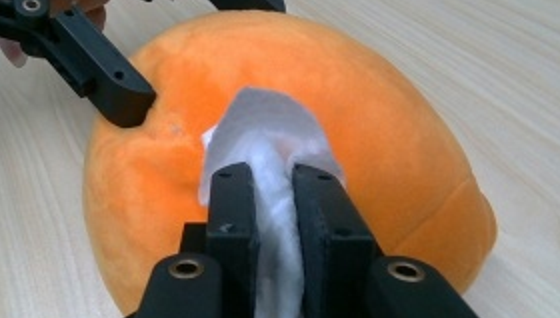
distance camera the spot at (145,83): 13.1 cm
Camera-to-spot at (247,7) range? 18.3 cm
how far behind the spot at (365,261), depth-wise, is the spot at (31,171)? 16.4 cm
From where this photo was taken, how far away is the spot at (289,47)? 14.1 cm
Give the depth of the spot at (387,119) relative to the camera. 13.1 cm
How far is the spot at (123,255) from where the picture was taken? 11.7 cm
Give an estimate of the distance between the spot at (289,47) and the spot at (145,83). 4.7 cm
